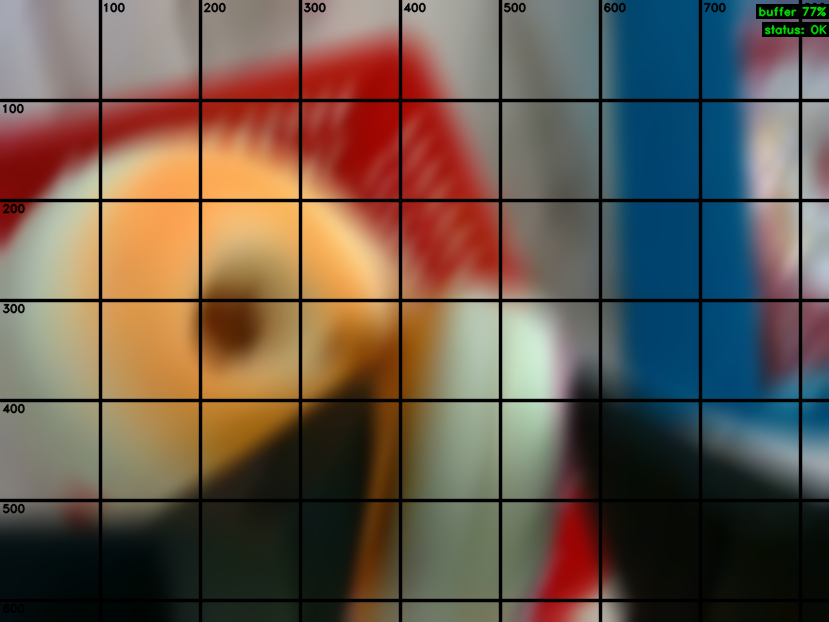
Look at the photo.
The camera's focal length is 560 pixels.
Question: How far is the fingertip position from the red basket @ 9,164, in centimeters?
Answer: ~12.0 cm

